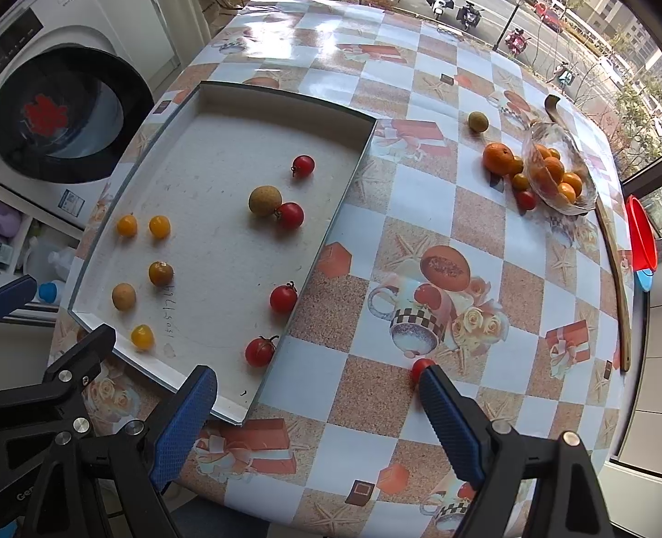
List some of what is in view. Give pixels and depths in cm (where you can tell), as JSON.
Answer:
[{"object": "longan", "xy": [478, 121], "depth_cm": 27.2}, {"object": "white shallow tray", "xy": [351, 173]}, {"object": "red tomato", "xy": [419, 366]}, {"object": "red bowl", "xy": [641, 232]}]

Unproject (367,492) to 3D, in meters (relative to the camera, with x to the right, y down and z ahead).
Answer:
(0.035, 0.192, 0.186)

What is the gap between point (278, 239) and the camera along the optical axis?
238mm

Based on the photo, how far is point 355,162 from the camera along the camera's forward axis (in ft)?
0.859

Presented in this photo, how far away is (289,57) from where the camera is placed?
0.305 meters

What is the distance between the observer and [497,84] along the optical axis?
32.4 cm

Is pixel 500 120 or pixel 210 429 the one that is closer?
pixel 210 429

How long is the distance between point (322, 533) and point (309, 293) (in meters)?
0.229

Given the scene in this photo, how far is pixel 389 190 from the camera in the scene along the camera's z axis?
0.850 feet

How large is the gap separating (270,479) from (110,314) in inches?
8.58

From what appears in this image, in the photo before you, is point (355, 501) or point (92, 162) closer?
point (355, 501)

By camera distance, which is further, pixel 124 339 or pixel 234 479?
pixel 124 339

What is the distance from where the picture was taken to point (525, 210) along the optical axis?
10.51 inches

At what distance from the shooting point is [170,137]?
25.0 centimetres

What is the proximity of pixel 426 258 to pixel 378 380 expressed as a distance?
0.115 meters

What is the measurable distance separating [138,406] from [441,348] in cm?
28.4

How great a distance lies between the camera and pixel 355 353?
0.223 m

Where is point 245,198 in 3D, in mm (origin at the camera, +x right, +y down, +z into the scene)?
(-77, -66, 245)
